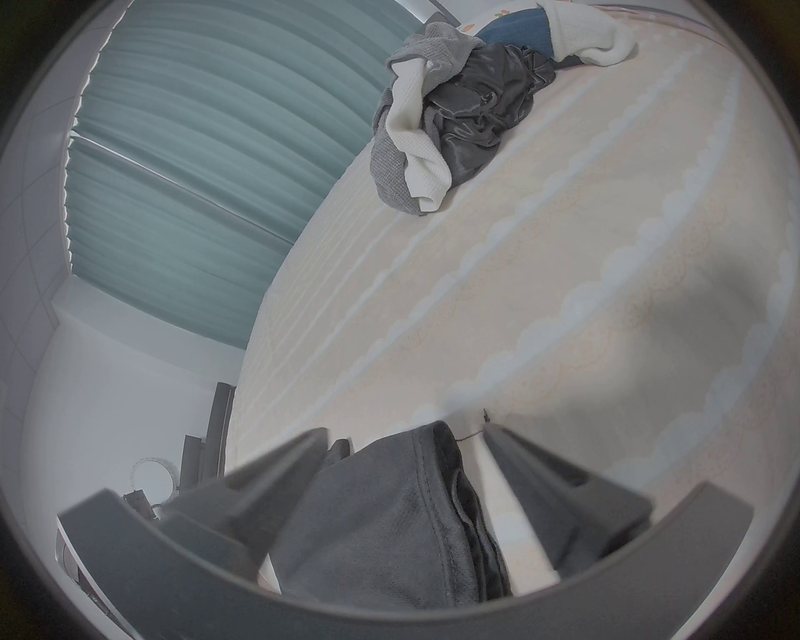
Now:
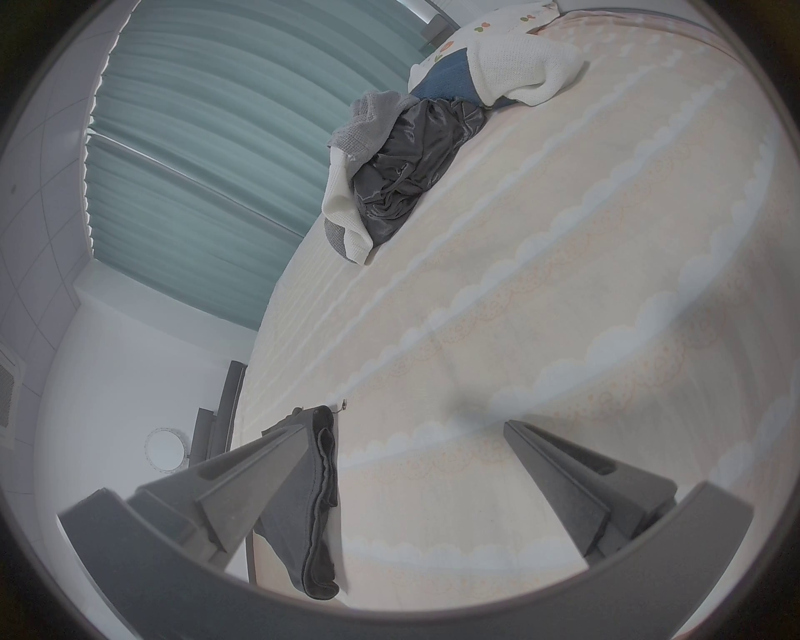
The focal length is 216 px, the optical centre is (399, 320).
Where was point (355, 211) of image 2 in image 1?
[427, 137]
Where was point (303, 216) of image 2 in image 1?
[295, 222]
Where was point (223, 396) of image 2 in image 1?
[211, 421]
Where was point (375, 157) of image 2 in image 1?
[456, 77]
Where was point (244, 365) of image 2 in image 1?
[232, 386]
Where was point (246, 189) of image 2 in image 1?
[233, 194]
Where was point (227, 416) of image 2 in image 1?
[217, 444]
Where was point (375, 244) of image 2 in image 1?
[454, 183]
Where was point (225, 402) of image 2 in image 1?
[214, 428]
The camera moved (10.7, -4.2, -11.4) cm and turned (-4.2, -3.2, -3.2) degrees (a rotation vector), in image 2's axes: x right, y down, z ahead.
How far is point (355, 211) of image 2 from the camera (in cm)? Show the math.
In image 1: (427, 137)
Lens distortion: too large to triangulate
Estimated depth ≈ 26.8 cm
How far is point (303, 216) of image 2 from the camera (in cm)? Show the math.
In image 1: (295, 222)
Lens distortion: too large to triangulate
Estimated depth ≈ 150.0 cm
